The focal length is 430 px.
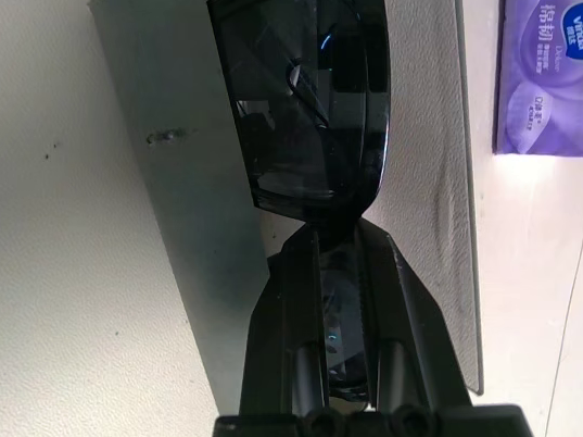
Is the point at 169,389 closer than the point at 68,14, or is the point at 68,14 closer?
the point at 68,14

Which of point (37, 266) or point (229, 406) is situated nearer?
point (37, 266)

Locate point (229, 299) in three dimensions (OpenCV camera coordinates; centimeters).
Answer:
(-1.8, 2.3, 12.3)

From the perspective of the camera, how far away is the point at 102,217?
0.124 meters

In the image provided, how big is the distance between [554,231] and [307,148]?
0.873 ft

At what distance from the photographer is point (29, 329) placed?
11.7 centimetres

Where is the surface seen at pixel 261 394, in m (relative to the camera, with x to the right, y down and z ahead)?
(-0.005, 0.030, 0.074)

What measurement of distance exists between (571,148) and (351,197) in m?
0.155

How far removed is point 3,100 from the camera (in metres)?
0.107

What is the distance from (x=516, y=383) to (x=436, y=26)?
27.4cm

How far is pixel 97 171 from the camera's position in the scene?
12.1cm

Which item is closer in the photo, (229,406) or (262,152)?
(262,152)

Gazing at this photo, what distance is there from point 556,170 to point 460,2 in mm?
221

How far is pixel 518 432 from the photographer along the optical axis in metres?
0.058

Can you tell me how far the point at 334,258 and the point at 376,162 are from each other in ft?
0.097

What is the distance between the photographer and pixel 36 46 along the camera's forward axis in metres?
0.109

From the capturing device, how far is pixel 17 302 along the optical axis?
0.115m

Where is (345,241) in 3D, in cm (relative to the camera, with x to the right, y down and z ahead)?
(1.5, 0.7, 11.9)

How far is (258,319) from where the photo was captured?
0.300ft

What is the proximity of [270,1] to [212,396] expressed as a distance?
0.128m

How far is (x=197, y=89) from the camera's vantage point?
106 mm
